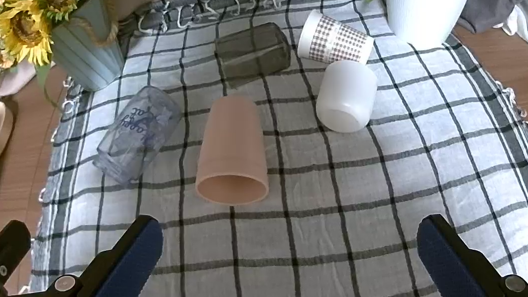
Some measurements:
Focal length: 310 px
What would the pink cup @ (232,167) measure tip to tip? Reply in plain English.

The length of the pink cup @ (232,167) is about 0.121 meters.

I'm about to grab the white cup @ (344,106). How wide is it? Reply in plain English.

The white cup @ (344,106) has a width of 0.063 meters.

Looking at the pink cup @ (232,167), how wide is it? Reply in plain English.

A grasp on the pink cup @ (232,167) requires a jaw opening of about 0.066 meters.

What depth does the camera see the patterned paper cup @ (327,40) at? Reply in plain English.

The depth of the patterned paper cup @ (327,40) is 0.398 meters.

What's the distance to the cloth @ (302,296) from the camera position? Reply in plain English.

The estimated depth of the cloth @ (302,296) from the camera is 0.271 meters.

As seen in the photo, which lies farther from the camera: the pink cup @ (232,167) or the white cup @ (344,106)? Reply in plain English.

Of the pink cup @ (232,167) and the white cup @ (344,106), the one sitting further away is the white cup.

